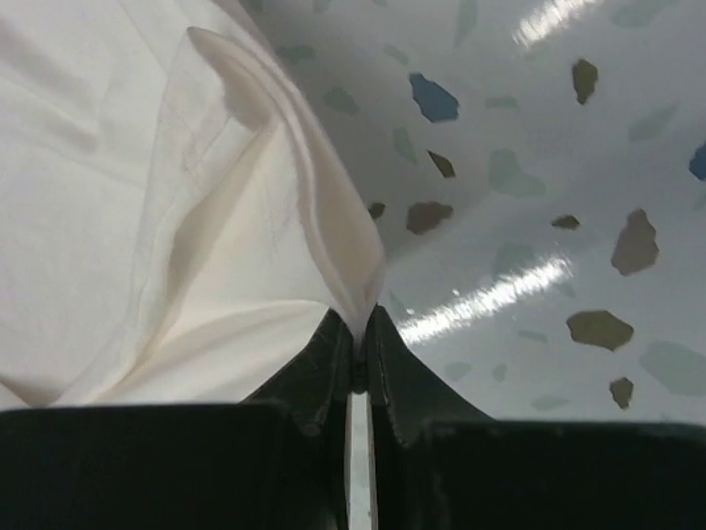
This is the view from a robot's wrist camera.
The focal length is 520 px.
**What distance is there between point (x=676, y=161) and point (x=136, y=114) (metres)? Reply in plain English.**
That's roughly 0.218 m.

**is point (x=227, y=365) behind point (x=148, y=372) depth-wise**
no

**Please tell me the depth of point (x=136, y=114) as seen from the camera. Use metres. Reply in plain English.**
0.238 m.

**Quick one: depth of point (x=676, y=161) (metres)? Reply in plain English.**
The camera is 0.147 m from point (x=676, y=161).

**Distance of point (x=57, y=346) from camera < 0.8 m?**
yes

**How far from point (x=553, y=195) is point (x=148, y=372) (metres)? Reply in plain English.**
Estimated: 0.212 m.

